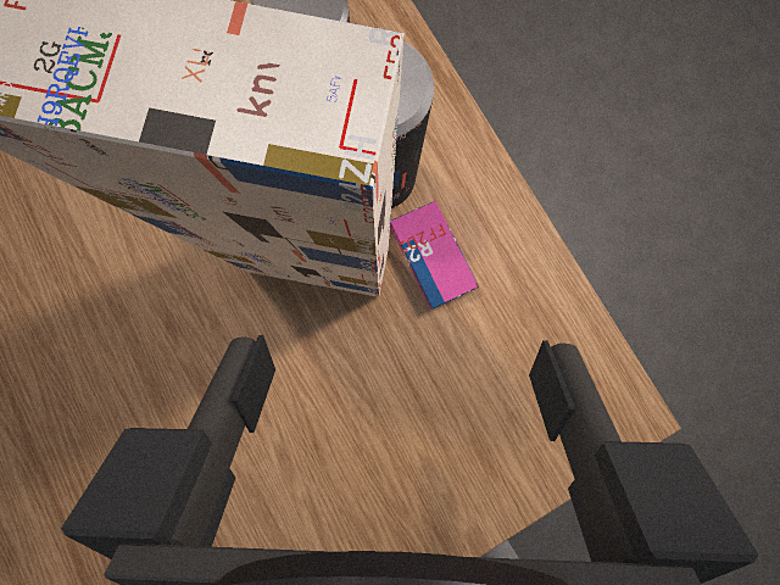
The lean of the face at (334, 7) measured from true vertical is 90 deg.
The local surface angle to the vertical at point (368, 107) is 90 deg.
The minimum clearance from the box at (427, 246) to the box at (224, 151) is 1.0 centimetres.
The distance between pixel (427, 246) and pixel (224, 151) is 22.9 centimetres.
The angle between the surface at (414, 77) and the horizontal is 0 deg.
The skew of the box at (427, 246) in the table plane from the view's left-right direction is 65 deg.
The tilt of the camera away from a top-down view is 7 deg.
